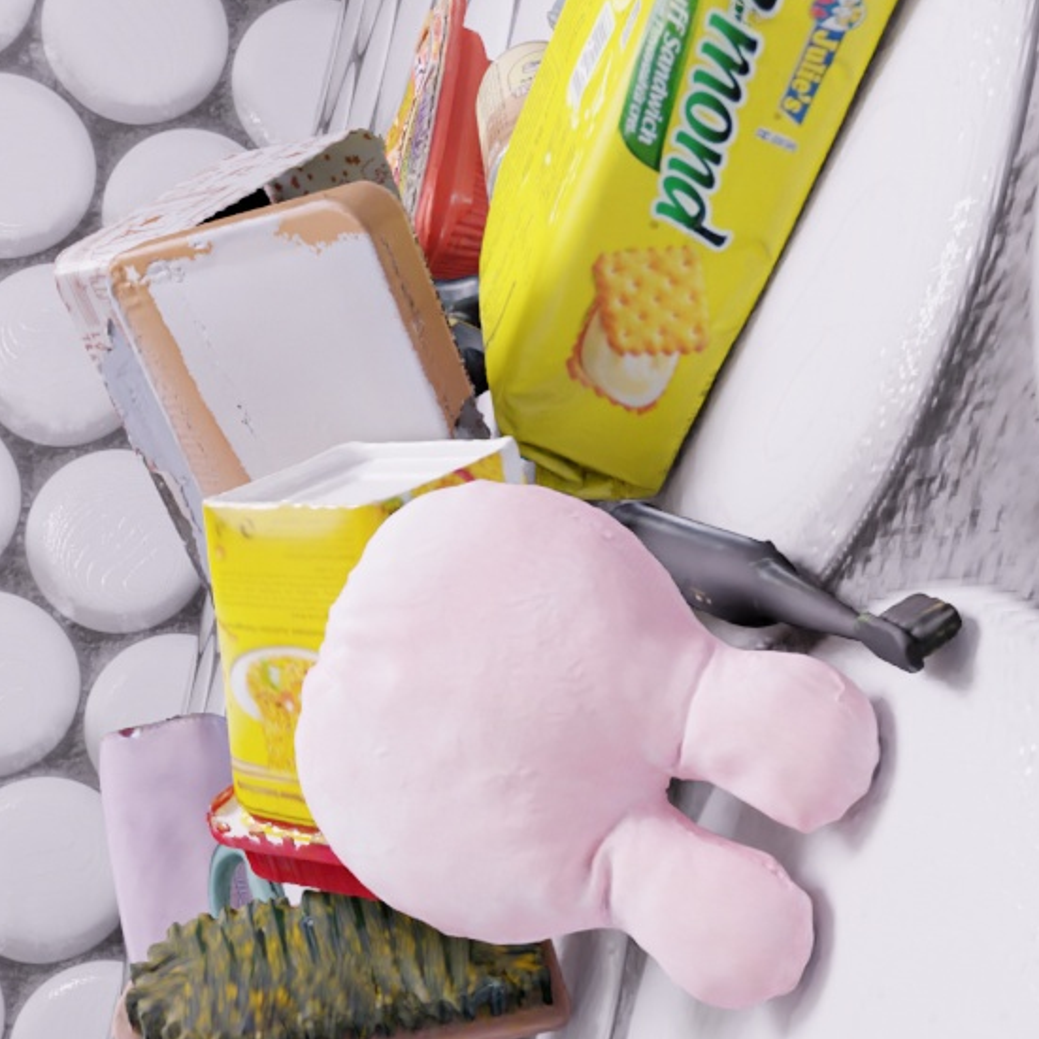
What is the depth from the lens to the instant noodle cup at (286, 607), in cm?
55.1
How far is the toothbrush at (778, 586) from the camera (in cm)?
46.8
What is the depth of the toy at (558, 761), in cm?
44.2
